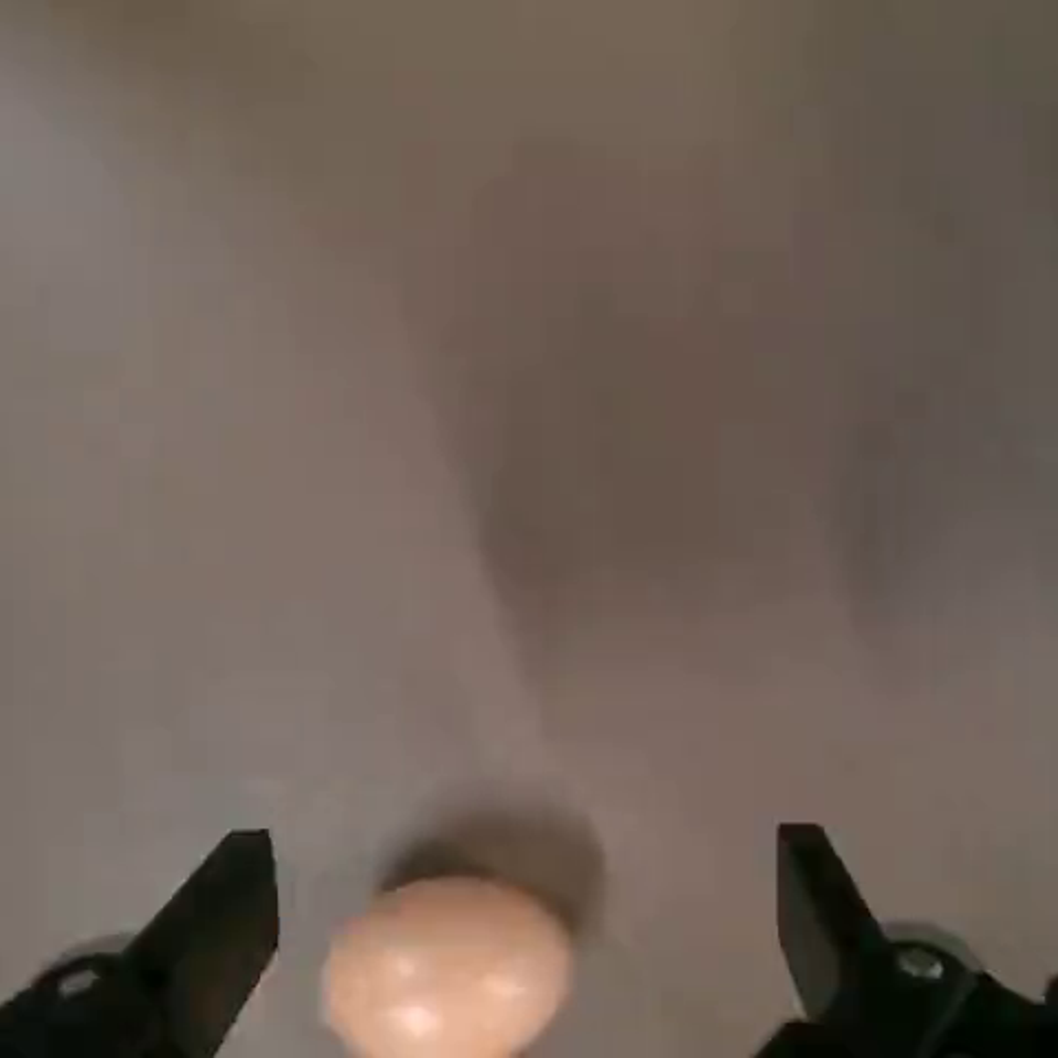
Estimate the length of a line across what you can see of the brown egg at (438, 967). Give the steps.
Actual span ≈ 5.6 cm
Endpoints: (327, 967), (569, 967)
Apparent span = 569 - 327 = 242 px
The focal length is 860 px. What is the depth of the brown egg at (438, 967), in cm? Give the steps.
Depth = focal length × actual span / apparent span = 860 × 5.6 / 242 = 19.9 cm
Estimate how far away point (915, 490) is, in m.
0.219
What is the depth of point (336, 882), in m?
0.225
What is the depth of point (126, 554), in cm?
22.7
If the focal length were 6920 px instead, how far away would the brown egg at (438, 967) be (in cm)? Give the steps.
Depth = focal length × actual span / apparent span = 6920 × 5.6 / 242 = 160.1 cm
